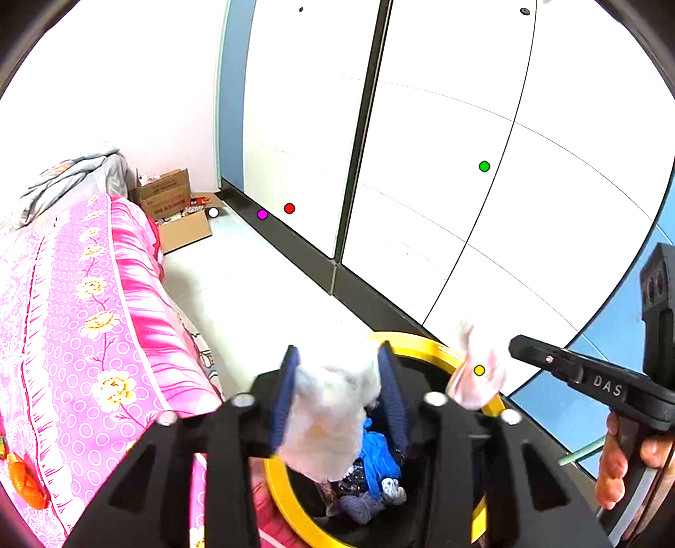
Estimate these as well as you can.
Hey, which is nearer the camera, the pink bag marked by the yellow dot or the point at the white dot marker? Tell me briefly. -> The pink bag marked by the yellow dot is nearer the lens.
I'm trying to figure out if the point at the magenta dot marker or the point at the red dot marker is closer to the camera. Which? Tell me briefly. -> The point at the red dot marker, I think.
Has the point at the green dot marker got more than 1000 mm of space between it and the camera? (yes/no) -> no
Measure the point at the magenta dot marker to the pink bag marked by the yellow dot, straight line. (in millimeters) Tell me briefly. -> Looks like 1244 mm.
